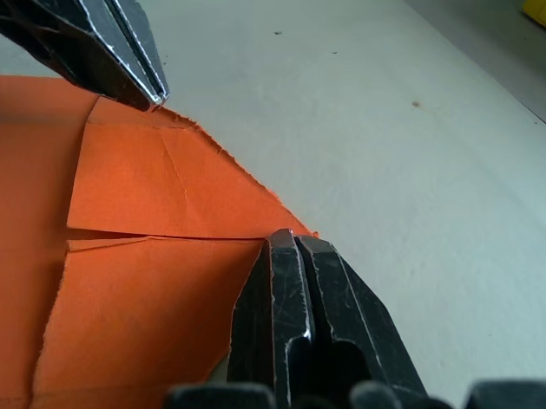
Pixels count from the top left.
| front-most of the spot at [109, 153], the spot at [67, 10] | The spot at [67, 10] |
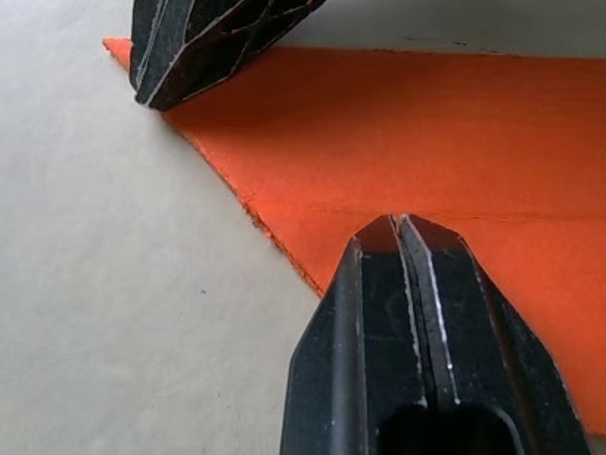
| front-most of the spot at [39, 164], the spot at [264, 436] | The spot at [264, 436] |
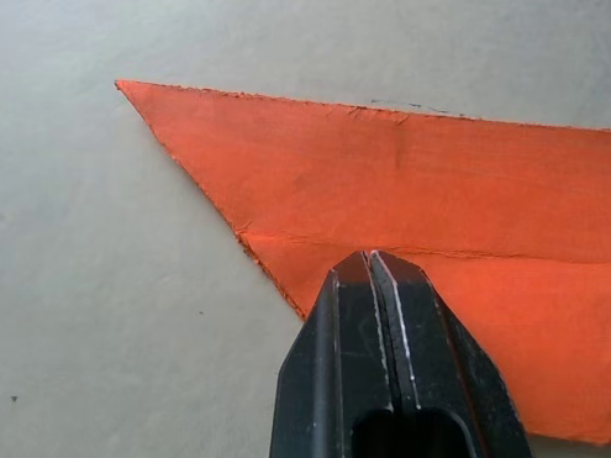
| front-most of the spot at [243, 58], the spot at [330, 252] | The spot at [330, 252] |
